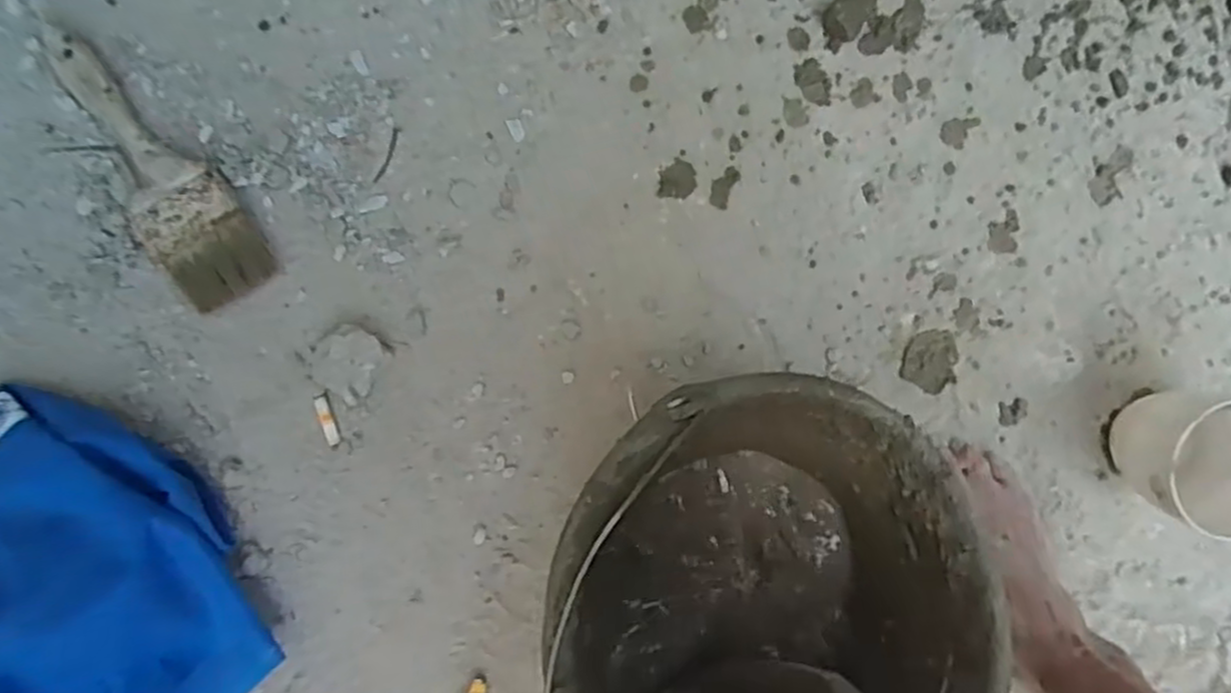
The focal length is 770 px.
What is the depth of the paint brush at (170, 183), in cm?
49.4
